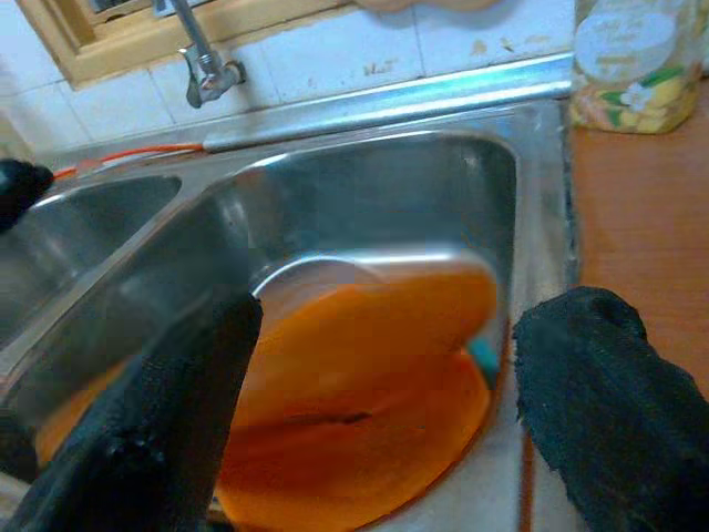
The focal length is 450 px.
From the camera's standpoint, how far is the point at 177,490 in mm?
65

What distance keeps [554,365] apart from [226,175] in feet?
1.559

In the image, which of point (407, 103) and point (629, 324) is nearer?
point (629, 324)

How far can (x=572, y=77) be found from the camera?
1.119 feet

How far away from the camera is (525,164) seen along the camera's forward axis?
327 mm

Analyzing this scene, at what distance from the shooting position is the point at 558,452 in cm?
8.1

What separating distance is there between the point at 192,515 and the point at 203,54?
0.540 meters

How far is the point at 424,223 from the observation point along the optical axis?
47.5 centimetres

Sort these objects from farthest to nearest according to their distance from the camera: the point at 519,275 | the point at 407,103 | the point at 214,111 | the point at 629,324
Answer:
the point at 214,111
the point at 407,103
the point at 519,275
the point at 629,324

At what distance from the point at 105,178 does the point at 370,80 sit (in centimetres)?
40.6

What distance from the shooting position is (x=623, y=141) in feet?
1.058

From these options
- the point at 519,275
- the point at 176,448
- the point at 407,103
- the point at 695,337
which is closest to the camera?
the point at 176,448

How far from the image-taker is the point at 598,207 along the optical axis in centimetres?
27.1

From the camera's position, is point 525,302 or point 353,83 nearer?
point 525,302

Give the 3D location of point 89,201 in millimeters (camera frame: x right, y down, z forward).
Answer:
(-386, -90, 651)

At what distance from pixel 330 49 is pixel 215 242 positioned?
252 mm

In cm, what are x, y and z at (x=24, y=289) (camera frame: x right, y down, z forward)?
(-46.7, 3.8, 63.4)

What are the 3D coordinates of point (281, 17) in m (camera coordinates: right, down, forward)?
(-0.081, -0.280, 0.506)

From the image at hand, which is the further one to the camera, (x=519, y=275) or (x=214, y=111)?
(x=214, y=111)

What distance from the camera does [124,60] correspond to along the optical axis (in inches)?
24.55

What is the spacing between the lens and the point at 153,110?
645 millimetres

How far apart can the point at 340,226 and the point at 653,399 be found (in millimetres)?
462
